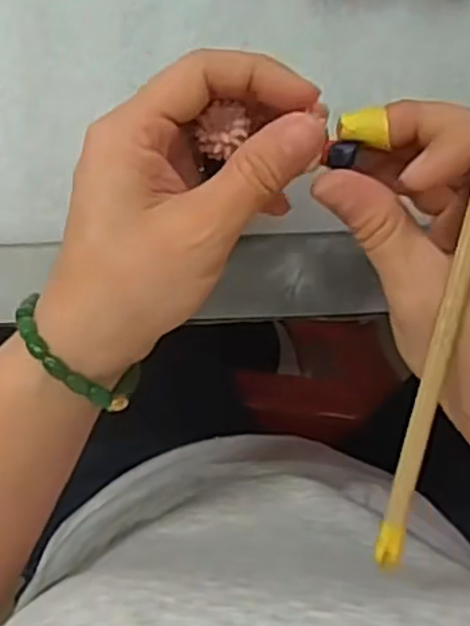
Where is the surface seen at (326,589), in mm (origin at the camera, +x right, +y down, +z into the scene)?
(32, 98, 275)

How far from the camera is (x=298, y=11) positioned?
315 millimetres

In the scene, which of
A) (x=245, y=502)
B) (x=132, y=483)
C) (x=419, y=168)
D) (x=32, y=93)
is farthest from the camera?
(x=132, y=483)

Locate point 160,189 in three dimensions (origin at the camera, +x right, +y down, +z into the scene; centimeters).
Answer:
(-2.4, -4.0, 24.2)

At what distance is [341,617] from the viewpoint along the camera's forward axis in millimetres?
257

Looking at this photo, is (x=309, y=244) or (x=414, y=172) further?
(x=309, y=244)

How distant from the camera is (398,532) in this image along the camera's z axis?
0.249 metres

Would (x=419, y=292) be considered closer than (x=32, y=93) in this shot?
Yes

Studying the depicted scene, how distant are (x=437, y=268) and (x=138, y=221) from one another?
0.322ft

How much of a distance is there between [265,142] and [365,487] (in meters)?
0.250

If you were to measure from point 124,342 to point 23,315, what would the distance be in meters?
0.038

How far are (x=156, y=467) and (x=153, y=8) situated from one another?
10.77 inches

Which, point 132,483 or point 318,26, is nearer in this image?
point 318,26

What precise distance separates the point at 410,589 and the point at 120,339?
5.47 inches

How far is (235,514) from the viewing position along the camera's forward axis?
0.351m

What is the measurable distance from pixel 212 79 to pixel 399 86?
0.110 meters

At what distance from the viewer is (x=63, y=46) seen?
1.027ft

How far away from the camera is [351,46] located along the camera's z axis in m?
0.317

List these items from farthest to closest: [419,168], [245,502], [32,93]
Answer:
[245,502] > [32,93] > [419,168]

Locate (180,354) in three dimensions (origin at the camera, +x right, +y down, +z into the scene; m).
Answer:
(-0.039, 0.029, 0.539)

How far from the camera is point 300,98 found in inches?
9.75

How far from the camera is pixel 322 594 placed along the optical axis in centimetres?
26.9

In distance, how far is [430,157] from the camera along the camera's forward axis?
23.4 cm
